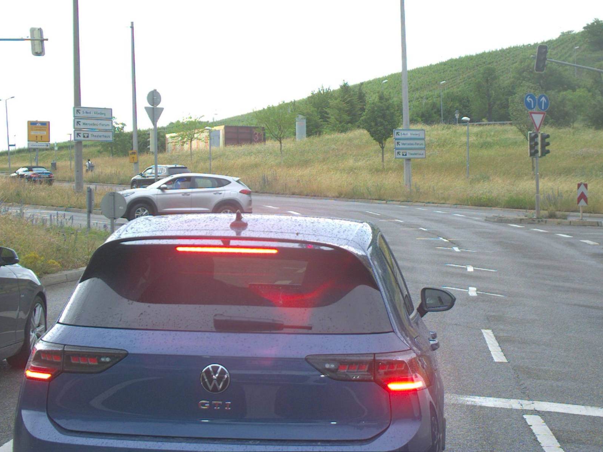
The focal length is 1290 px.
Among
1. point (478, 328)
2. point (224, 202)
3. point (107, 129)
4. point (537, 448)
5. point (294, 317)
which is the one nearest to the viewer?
point (294, 317)

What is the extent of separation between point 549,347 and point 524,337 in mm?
937

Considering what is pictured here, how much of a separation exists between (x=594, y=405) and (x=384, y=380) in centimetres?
600

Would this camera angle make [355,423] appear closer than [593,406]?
Yes

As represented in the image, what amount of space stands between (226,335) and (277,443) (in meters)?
0.44

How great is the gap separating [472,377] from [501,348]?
2205mm

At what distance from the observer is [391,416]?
4.75m

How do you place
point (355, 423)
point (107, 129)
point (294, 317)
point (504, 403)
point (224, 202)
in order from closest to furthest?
1. point (355, 423)
2. point (294, 317)
3. point (504, 403)
4. point (224, 202)
5. point (107, 129)

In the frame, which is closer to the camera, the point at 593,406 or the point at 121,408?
the point at 121,408

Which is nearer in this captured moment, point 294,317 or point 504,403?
point 294,317

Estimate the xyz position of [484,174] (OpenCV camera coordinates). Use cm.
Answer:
(1055, -295, 7457)

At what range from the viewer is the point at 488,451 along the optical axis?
8142mm

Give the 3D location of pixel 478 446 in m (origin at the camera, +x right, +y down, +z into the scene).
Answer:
(1.13, 1.40, 8.23)

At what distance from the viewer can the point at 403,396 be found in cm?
484

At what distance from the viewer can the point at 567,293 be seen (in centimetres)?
2069

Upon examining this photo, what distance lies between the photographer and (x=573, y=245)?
31.8 metres

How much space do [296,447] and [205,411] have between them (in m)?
0.35

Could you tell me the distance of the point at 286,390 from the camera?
4.70 metres

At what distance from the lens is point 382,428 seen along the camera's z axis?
188 inches

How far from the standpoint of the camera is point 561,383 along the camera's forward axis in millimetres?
11312

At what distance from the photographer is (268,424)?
4.71 metres

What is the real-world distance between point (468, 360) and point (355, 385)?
26.5 ft

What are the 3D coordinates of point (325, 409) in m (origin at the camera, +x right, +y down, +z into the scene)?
(0.09, 0.66, 4.72)
